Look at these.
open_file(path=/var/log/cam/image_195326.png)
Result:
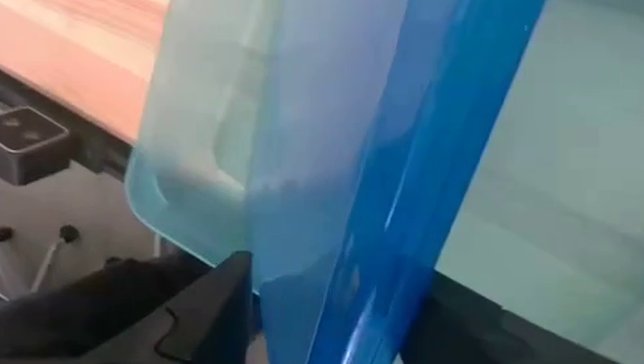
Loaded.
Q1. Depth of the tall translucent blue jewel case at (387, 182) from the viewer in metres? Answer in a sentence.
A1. The tall translucent blue jewel case at (387, 182) sits about 0.072 m away.

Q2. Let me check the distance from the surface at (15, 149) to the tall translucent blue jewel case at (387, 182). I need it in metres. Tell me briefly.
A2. Roughly 0.268 m in a straight line.

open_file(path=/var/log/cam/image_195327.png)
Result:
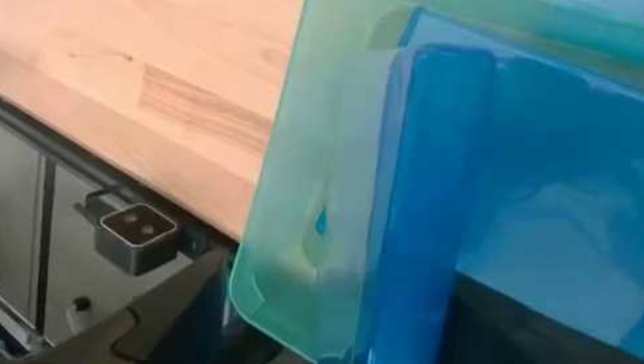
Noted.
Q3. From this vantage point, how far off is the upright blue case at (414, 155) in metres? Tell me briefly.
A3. About 0.078 m.

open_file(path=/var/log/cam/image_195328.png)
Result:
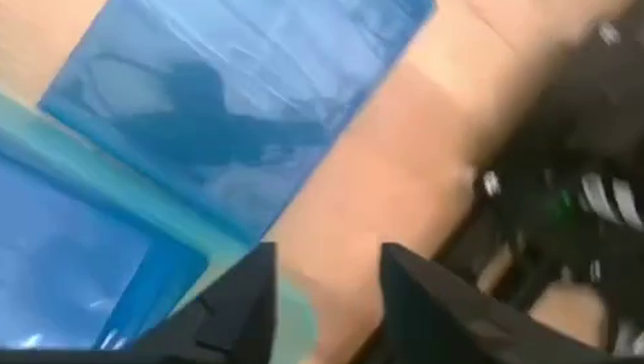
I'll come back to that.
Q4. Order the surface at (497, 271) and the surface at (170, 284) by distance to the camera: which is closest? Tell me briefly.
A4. The surface at (170, 284), by the look of it.

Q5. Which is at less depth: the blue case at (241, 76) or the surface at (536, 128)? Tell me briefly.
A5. The blue case at (241, 76), I think.

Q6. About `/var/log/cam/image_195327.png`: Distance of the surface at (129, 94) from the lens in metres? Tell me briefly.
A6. 0.327 m.

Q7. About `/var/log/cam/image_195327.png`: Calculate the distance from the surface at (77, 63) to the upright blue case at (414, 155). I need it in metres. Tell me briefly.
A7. Somewhere around 0.361 m.

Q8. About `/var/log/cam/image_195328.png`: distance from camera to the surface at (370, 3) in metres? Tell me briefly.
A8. 0.247 m, roughly.

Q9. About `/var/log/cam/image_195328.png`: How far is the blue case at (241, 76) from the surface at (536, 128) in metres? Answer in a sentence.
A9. That's roughly 0.180 m.

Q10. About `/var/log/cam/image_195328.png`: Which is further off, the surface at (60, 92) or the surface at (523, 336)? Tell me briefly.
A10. Probably the surface at (60, 92).

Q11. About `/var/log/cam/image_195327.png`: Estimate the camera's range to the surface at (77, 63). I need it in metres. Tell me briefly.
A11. Around 0.346 m.

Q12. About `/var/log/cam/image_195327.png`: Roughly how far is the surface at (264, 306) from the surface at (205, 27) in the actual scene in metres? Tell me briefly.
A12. 0.186 m or so.

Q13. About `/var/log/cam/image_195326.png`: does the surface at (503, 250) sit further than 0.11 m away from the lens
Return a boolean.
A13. True

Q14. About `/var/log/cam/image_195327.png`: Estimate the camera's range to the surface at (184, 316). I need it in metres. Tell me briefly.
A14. Somewhere near 0.065 m.

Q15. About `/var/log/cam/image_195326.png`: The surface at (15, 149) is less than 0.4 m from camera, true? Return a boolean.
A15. True

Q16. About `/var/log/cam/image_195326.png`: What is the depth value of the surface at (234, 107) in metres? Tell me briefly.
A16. Maybe 0.254 m.

